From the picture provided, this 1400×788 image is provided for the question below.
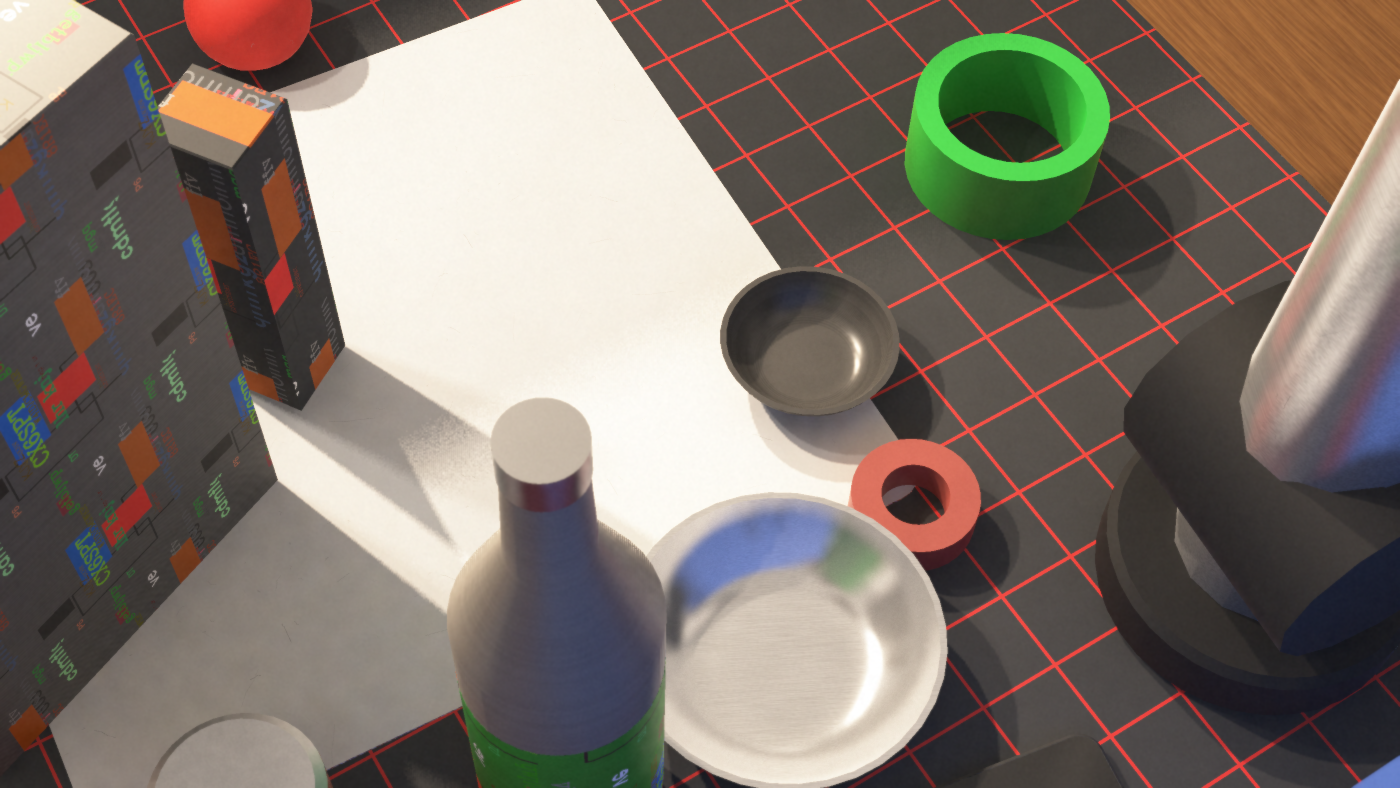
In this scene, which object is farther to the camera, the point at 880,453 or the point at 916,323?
the point at 916,323

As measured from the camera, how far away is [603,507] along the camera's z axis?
0.90 meters

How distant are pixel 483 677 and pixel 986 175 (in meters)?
0.43

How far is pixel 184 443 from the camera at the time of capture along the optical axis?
81.0 centimetres

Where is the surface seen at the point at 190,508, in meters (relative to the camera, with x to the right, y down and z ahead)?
(-0.225, 0.050, 0.842)

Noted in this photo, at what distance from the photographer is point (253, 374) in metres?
0.91

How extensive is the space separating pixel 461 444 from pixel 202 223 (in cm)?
17.0

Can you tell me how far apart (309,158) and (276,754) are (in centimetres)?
40.3

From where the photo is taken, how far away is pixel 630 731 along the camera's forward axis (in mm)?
679

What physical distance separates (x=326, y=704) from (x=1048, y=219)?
43.5 centimetres

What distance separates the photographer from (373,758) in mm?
828

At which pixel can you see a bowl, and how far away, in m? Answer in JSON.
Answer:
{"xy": [795, 640], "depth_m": 0.857}

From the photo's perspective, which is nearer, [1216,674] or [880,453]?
[1216,674]

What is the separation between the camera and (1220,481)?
773mm

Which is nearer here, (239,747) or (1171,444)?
(239,747)

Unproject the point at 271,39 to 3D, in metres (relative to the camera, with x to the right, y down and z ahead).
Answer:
(-0.225, -0.186, 1.002)

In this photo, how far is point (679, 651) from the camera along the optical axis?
849mm

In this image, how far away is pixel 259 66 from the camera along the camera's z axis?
101.8cm
